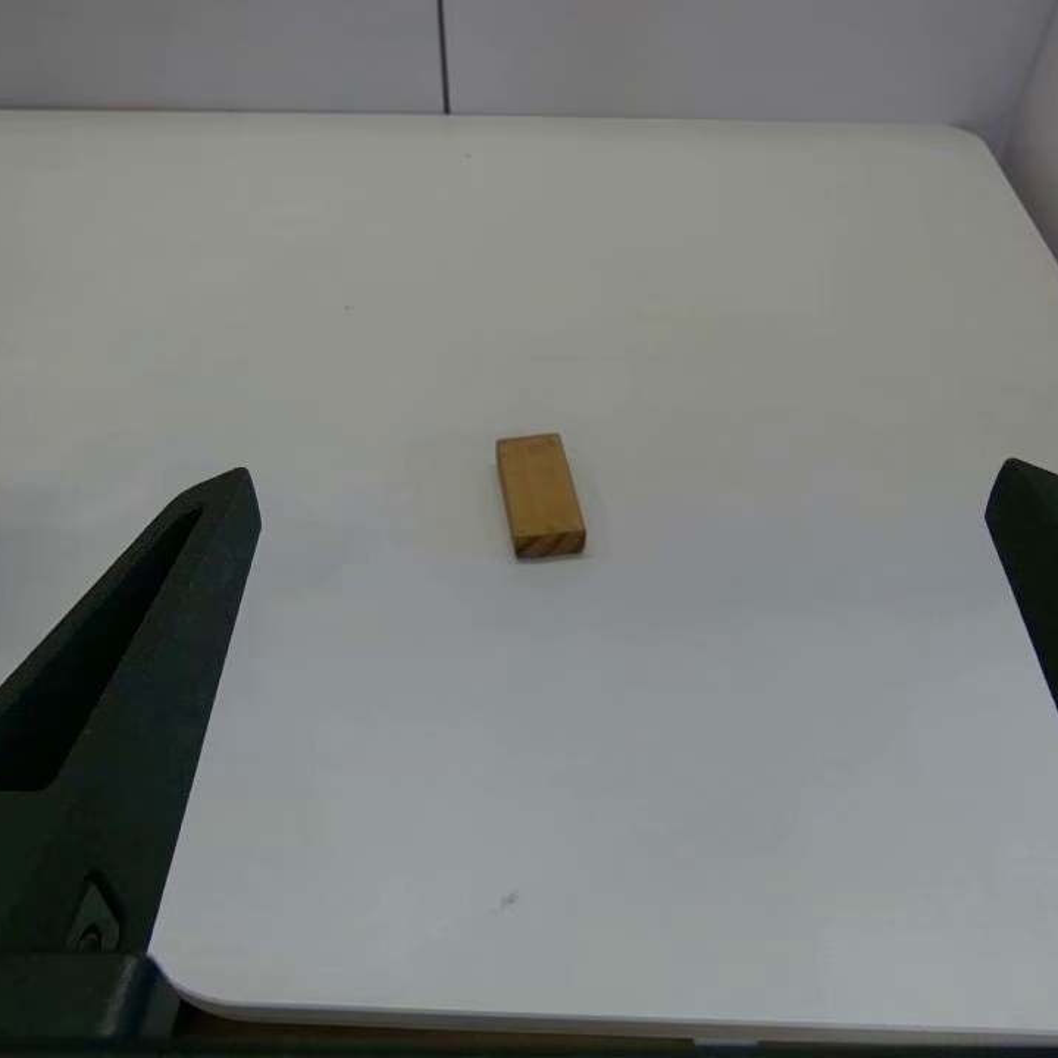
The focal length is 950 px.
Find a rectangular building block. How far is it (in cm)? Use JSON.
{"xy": [541, 494], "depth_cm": 39.9}
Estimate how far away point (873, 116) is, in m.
0.674
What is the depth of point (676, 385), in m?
0.476
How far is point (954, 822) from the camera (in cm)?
31.6
